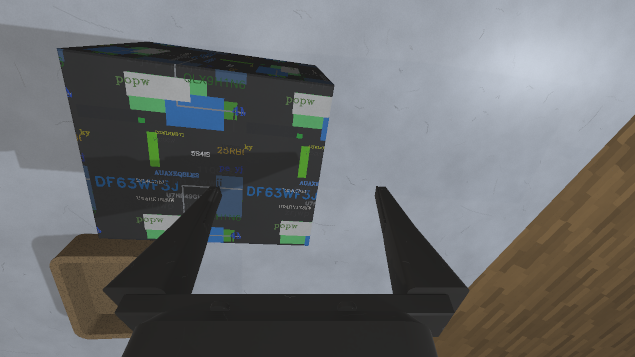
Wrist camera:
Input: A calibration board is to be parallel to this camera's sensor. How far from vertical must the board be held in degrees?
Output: Approximately 62 deg
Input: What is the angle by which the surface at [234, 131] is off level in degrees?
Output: Approximately 0 deg
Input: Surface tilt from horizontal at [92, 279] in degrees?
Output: Approximately 1 deg
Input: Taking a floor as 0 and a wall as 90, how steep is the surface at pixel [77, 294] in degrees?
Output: Approximately 90 deg
